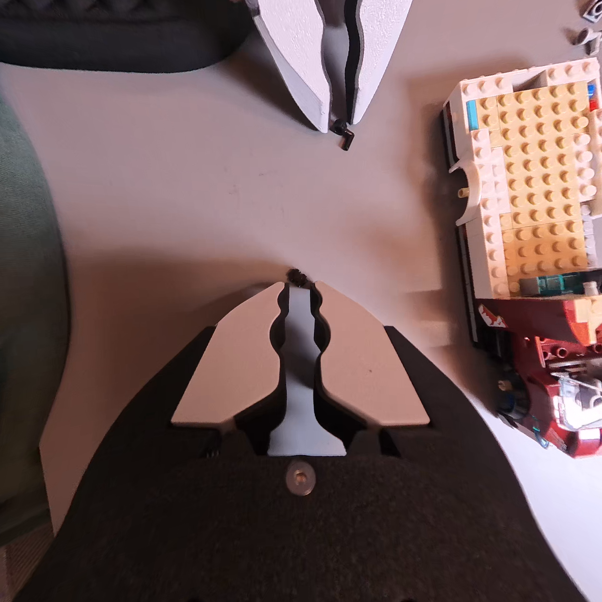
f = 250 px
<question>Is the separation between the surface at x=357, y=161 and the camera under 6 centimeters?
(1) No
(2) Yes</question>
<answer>1</answer>
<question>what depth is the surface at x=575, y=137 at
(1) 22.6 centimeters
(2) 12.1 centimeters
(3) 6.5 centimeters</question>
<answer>2</answer>
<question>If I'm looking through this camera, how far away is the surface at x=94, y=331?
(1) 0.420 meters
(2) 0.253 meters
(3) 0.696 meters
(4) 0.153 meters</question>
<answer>4</answer>
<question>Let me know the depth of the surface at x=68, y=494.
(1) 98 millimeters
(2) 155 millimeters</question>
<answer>2</answer>
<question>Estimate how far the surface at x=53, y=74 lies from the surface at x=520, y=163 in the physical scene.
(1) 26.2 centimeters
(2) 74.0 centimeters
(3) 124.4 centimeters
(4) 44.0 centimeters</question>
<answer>1</answer>
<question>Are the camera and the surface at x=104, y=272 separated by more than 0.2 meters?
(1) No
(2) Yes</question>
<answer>1</answer>
